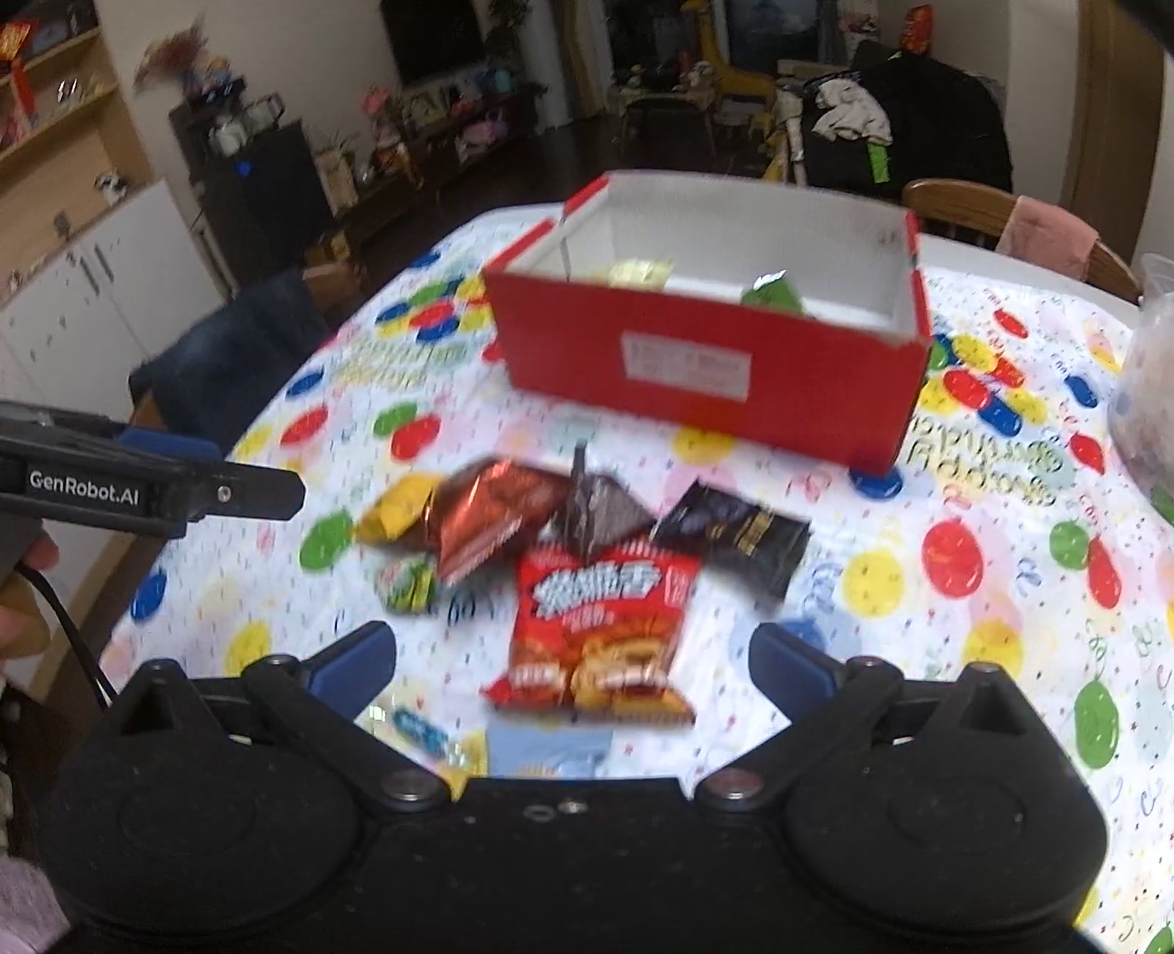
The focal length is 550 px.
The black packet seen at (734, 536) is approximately 4 centimeters in width.
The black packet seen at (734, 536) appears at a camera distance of 27 centimeters.
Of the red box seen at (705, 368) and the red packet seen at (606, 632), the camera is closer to the red packet.
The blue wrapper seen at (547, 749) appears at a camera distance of 23 centimeters.
